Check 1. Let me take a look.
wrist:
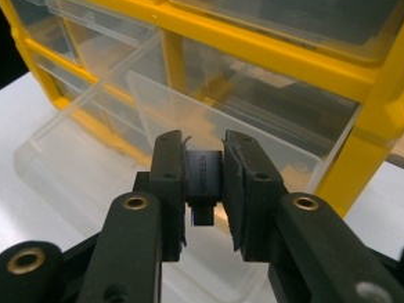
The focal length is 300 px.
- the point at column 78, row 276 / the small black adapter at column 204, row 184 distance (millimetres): 46
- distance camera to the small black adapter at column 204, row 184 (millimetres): 97
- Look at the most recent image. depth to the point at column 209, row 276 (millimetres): 285
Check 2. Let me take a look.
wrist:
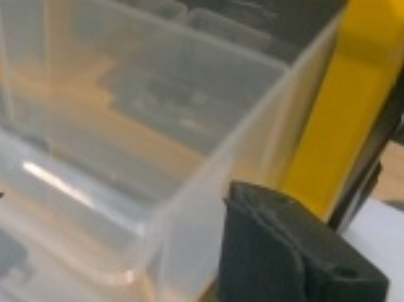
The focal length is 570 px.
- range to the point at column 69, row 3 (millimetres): 189
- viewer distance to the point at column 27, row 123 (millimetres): 240
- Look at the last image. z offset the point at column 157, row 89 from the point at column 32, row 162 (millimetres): 80
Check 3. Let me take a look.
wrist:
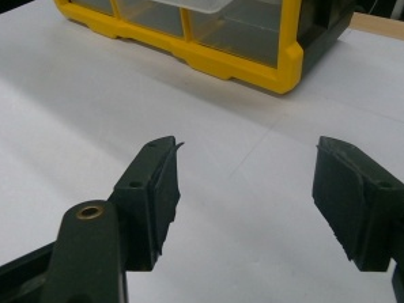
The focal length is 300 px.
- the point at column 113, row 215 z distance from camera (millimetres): 69
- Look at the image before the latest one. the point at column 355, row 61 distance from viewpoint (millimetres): 180
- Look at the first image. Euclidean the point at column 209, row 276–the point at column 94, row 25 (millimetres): 239
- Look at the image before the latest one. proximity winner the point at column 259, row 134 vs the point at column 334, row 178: point at column 259, row 134
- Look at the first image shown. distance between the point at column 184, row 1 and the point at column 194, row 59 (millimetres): 47
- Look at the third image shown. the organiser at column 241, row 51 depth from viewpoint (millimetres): 298
